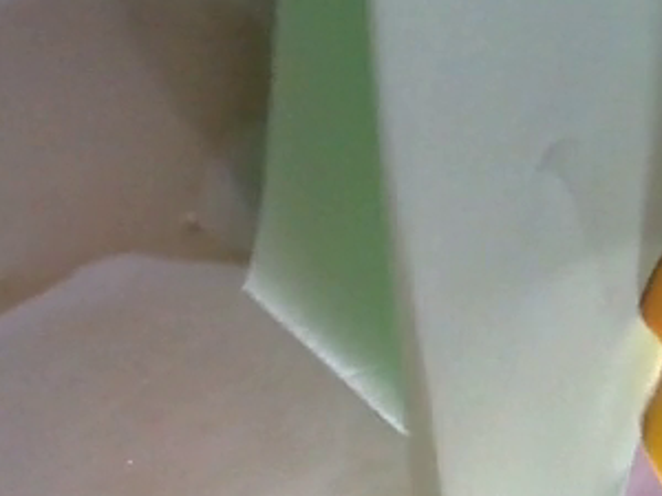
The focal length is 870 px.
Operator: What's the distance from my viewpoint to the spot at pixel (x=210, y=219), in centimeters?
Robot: Looks like 8.1 cm.
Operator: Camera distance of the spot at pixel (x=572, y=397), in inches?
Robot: The depth is 5.5 in.
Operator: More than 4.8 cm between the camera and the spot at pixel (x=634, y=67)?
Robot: yes
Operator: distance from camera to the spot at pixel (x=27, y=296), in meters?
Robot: It's about 0.073 m away.
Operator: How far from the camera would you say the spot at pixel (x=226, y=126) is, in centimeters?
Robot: I'd say 7.8 cm.
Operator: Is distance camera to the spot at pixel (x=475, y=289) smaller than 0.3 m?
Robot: yes
